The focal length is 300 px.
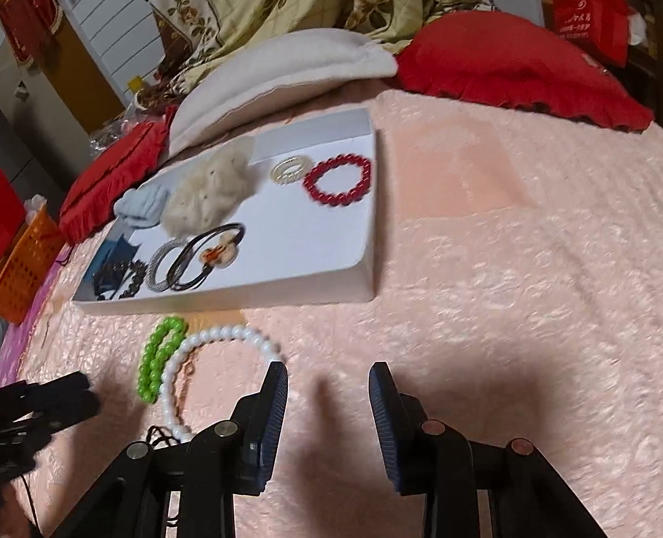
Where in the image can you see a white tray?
(271, 298)

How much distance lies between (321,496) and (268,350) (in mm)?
88

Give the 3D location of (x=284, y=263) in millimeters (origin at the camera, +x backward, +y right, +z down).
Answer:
(-210, -33, -4)

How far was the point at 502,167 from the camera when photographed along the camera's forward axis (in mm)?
205

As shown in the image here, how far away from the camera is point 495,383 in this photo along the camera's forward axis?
0.392 feet

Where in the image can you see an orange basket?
(23, 266)

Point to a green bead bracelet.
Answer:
(159,358)

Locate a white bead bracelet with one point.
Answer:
[222,333]

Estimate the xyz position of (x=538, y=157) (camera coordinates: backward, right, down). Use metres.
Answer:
(-0.203, 0.179, -0.101)

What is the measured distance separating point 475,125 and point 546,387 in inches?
9.77

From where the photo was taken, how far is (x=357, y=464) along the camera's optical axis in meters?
0.117

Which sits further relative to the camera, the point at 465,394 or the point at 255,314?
the point at 255,314

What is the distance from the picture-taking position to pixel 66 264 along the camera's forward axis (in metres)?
0.425

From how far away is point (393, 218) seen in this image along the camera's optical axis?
205mm

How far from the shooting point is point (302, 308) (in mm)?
182

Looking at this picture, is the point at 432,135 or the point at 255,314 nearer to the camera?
the point at 255,314

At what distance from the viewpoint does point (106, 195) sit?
389mm

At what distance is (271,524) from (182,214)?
0.256 m

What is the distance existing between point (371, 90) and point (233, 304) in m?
0.353

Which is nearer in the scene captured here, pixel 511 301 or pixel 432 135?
pixel 511 301

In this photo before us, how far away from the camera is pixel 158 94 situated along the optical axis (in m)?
0.783
